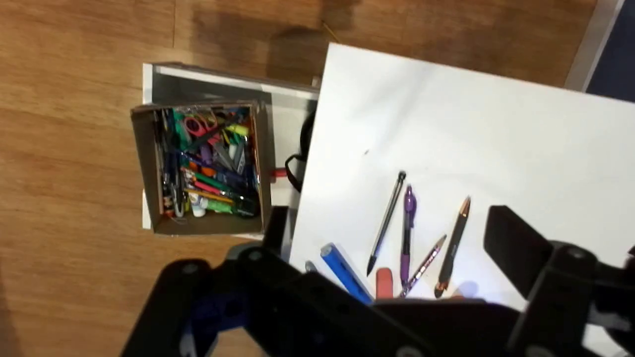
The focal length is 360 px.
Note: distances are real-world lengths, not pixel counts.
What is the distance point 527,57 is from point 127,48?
4.139 ft

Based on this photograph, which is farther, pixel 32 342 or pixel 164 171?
pixel 32 342

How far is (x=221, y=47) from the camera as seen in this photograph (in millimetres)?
1135

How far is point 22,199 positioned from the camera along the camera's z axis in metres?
1.282

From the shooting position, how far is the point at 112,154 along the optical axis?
1242mm

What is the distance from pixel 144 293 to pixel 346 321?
1.551 m

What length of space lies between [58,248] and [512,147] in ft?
5.038

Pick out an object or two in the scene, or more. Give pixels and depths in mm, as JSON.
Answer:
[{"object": "blue marker", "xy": [348, 274], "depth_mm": 450}, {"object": "patterned pen", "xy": [423, 267], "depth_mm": 457}, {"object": "purple pen", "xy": [407, 238], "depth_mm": 443}, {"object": "black pen", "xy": [453, 247], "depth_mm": 447}]

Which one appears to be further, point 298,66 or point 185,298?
point 298,66

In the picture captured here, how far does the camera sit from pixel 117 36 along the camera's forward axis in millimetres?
1119

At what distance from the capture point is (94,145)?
1230mm

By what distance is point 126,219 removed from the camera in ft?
4.319

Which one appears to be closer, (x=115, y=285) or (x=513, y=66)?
(x=513, y=66)

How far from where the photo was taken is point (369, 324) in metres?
0.077

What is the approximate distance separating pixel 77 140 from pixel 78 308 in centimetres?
68.7

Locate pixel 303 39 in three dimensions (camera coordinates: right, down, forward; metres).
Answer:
(-0.050, -0.439, 1.130)

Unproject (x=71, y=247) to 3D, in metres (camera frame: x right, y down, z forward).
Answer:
(-0.919, 0.245, 1.346)

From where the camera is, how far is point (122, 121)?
1.207m
